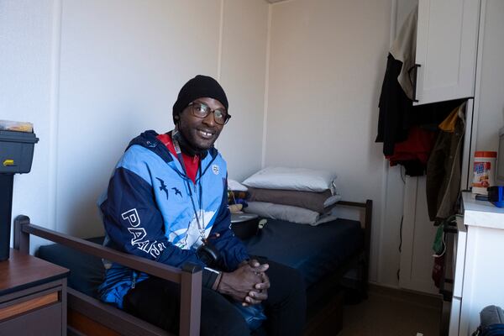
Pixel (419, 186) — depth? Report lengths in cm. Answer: Roughly 244.6 cm.
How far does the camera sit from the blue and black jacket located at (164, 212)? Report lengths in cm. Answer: About 136.5 cm from the camera.
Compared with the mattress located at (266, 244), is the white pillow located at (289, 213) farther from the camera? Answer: yes
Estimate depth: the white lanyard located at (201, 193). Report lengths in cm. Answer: 151.0 cm, roughly.
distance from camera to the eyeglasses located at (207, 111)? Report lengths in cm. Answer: Around 148.0 cm.
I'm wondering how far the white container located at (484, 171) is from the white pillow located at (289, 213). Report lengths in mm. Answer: 1091 mm or so.
